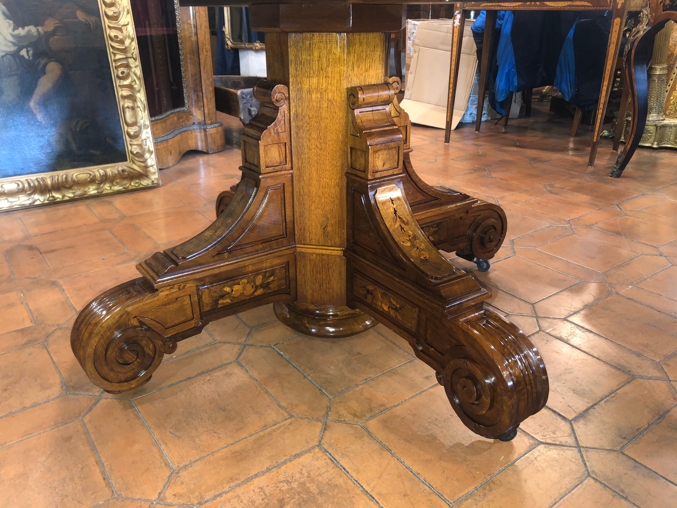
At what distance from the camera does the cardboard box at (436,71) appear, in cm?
I'd estimate 382.5 cm.
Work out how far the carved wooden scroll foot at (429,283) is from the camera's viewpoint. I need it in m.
Around 1.404 m.
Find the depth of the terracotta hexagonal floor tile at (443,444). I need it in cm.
Approximately 139.6 cm.
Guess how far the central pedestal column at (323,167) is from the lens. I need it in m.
Somewhere near 1.553 m.
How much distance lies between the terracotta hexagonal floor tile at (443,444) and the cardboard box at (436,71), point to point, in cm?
About 271.5 cm, straight-line.
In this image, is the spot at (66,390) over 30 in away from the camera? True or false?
true
